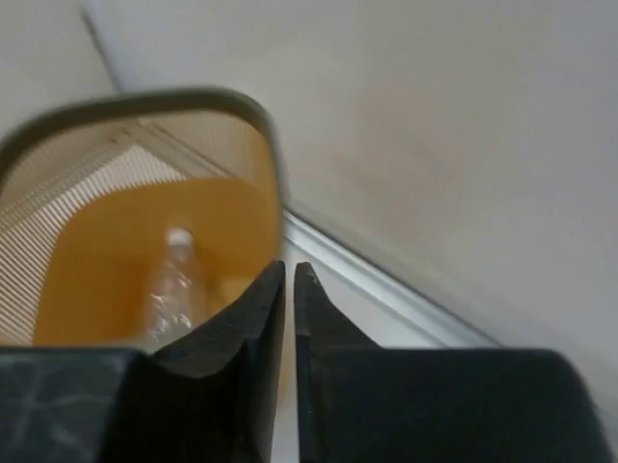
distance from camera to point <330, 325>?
86 mm.
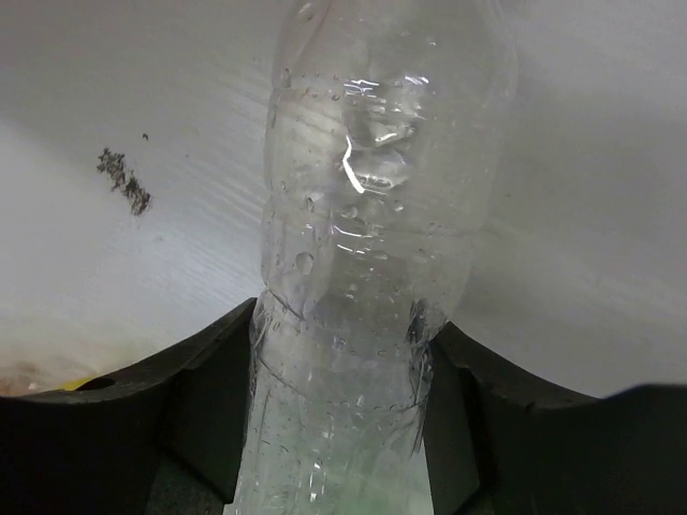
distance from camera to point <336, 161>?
141 mm.
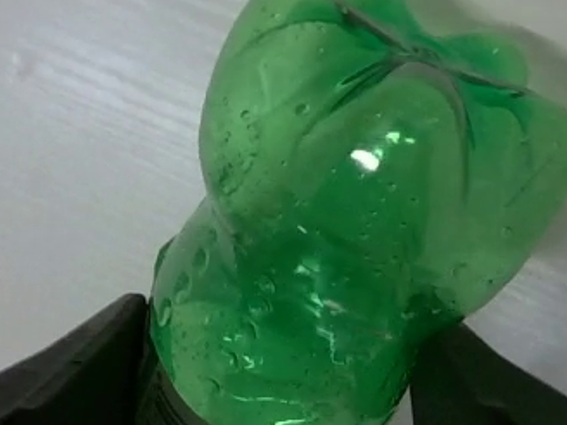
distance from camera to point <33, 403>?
85 mm.
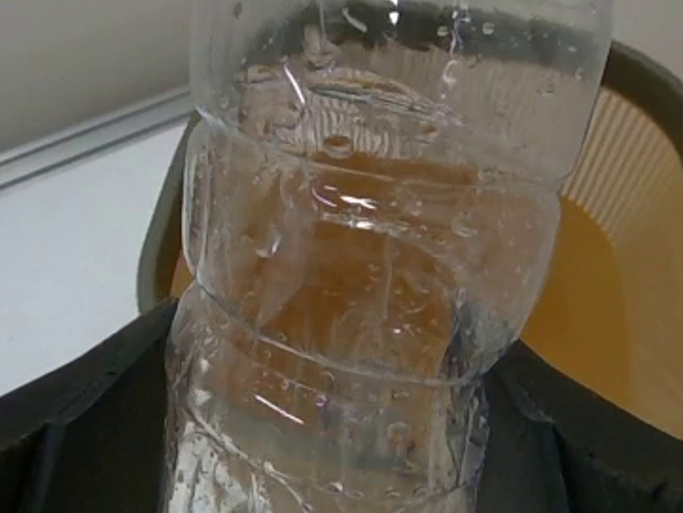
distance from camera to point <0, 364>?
597 mm.
